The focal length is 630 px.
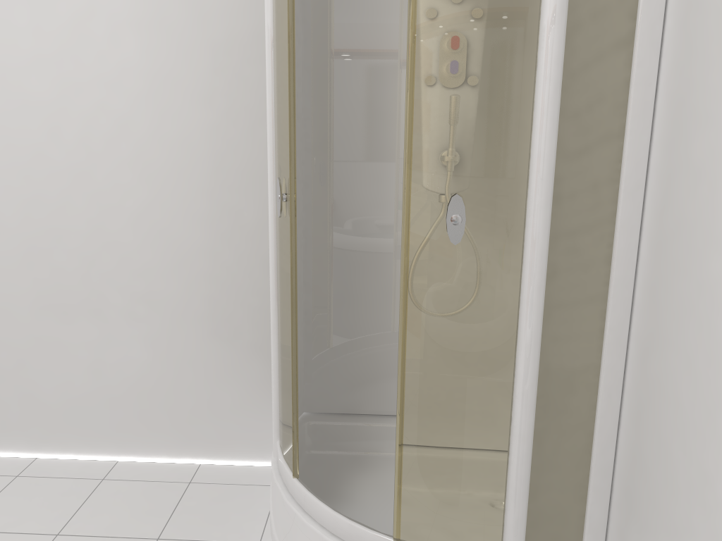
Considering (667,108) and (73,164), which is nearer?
(667,108)

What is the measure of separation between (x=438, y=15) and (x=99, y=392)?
1.95 meters

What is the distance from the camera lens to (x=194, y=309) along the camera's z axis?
2358 millimetres

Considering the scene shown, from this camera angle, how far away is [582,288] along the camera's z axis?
4.48ft

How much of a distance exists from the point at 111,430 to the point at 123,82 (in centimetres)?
134

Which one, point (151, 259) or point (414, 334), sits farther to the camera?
point (151, 259)

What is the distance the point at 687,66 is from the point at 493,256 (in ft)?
1.67

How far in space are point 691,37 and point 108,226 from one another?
1.94 metres

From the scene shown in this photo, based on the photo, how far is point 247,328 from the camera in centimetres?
237

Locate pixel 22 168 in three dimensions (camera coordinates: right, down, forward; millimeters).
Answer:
(-1229, -370, 2269)

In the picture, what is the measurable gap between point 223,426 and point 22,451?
0.84 m

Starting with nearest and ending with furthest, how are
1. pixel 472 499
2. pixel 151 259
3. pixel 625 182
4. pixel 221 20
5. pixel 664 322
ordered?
pixel 664 322, pixel 625 182, pixel 472 499, pixel 221 20, pixel 151 259

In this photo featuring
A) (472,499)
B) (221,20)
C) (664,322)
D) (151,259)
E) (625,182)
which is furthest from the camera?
(151,259)

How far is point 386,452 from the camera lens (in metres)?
2.36

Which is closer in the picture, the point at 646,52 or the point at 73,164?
the point at 646,52

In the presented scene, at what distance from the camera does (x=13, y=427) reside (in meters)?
2.50

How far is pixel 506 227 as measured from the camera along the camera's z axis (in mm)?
1335

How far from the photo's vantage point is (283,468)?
1.92 metres

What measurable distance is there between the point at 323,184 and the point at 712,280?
55.1 inches

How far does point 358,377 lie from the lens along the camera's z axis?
7.75 ft

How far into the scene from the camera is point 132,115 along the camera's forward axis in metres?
2.21

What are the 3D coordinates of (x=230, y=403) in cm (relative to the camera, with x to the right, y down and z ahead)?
(-51, 52, 244)

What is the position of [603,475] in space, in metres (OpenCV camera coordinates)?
(0.57, 0.48, 1.47)
